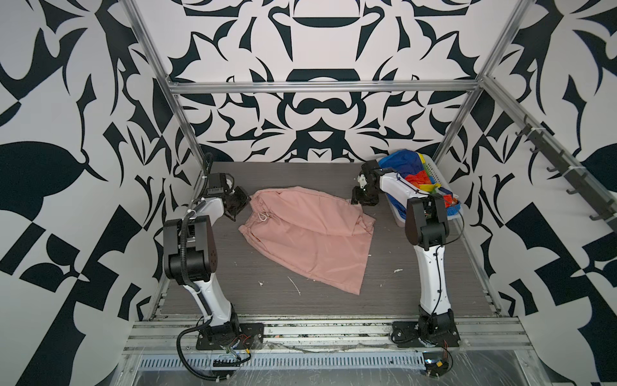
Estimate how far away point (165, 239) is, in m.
0.513
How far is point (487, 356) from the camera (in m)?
0.722
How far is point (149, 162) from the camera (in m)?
0.867
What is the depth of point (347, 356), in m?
0.725
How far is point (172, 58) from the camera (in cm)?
89.5
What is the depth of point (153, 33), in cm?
82.7
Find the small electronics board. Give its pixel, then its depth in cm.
(436, 364), 71.5 cm
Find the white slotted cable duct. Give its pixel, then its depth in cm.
(385, 361), 71.7 cm
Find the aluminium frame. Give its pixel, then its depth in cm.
(366, 336), 76.5 cm
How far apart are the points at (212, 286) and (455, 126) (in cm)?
114.9
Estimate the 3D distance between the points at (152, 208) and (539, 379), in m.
1.333
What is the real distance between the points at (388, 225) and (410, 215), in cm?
38.1
